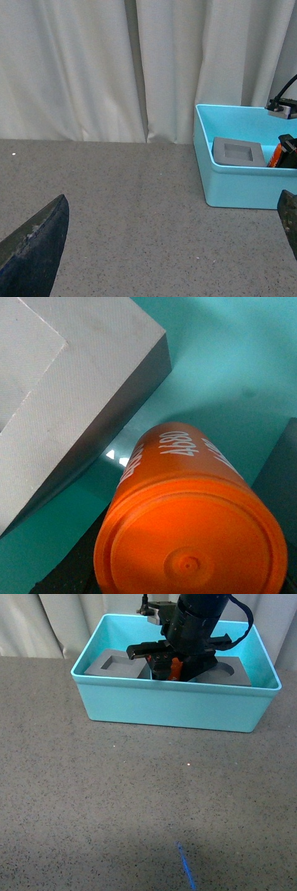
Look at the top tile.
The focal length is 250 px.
**Question:** Should the end effector go left or right so it's aligned with the blue box near (247, 185)?
**Answer:** Right for the blue box near (247, 185).

**Question:** what is distance of the blue box near (247, 185) to the camera
Answer in inches.
**Answer:** It's roughly 16.4 inches from the lens.

